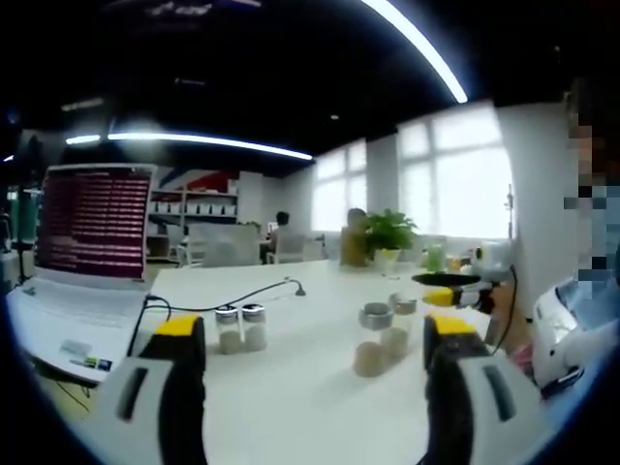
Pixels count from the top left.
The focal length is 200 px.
Operator: Is the potted plant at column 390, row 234 narrow enough to fit between fingers with a 100 mm opening?
Robot: no
Operator: Relative to the potted plant, is the seasoning bottle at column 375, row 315 closer to or farther from the camera?
Robot: closer
Operator: Given the potted plant, is the seasoning bottle down or up from it in the picture?
Robot: down
